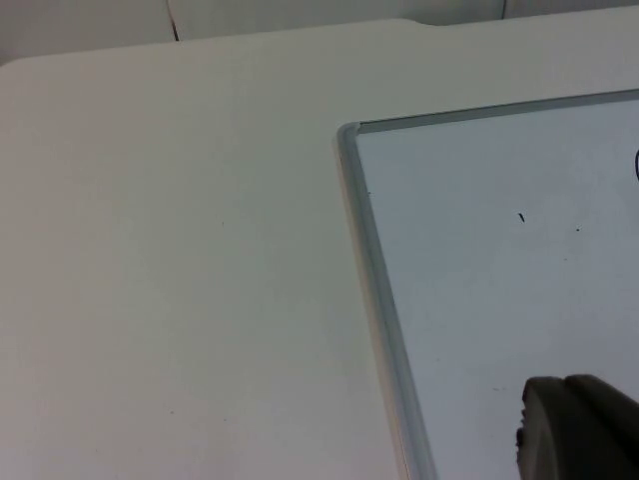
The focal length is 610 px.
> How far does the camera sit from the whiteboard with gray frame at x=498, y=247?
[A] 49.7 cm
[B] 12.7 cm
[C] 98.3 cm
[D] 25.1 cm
[A] 49.7 cm
